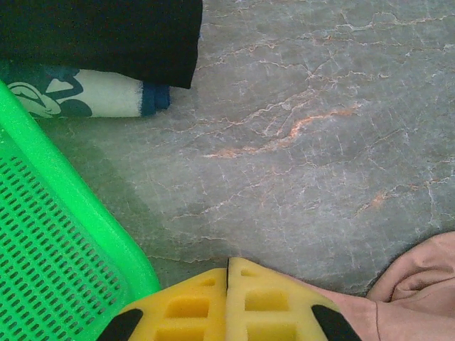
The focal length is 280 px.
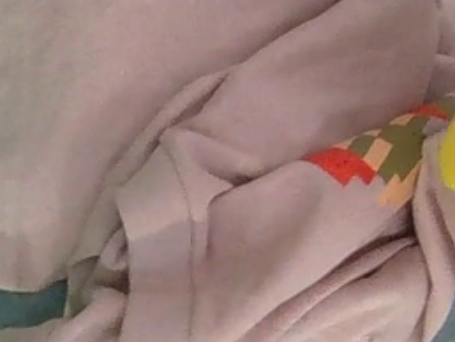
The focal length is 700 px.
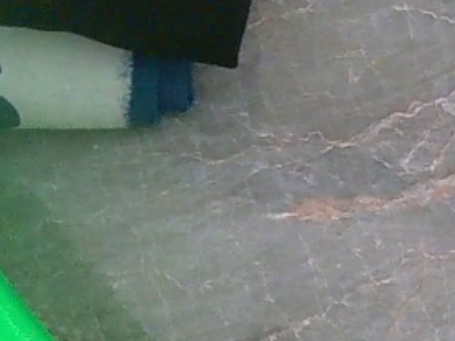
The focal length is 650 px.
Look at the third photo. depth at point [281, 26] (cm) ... 31.4
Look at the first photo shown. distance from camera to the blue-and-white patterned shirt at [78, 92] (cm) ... 22.1
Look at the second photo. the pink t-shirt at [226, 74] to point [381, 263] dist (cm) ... 10.0
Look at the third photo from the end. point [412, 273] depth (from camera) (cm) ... 27.6
